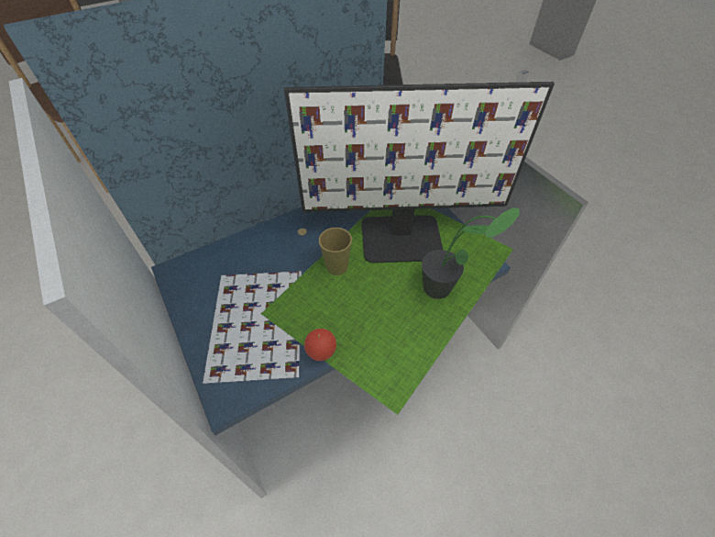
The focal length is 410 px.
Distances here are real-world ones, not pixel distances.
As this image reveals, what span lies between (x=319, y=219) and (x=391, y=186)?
0.956 ft

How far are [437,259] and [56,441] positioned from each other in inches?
58.60

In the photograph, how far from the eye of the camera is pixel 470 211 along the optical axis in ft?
4.740

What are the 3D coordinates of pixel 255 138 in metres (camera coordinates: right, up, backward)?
(-0.296, 0.377, -1.181)

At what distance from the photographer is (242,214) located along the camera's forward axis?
135.0 cm

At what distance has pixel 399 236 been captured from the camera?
3.771ft

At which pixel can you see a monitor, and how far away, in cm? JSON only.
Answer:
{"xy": [411, 153], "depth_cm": 92.3}

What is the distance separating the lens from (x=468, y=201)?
3.431 feet

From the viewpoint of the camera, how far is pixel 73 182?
710 mm

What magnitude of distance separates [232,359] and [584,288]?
1.613 m

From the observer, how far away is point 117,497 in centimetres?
133.9

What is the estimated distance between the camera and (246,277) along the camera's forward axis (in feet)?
3.523

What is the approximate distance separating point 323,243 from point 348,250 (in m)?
0.074

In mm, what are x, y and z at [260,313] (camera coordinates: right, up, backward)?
(-239, -111, -1006)

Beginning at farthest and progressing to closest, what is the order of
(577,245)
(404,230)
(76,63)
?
(577,245) → (404,230) → (76,63)

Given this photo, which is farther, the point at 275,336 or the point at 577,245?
the point at 577,245

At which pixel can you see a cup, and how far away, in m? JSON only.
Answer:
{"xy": [335, 243], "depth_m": 1.068}

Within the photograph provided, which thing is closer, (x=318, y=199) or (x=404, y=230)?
(x=318, y=199)

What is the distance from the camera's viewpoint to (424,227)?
3.842 ft
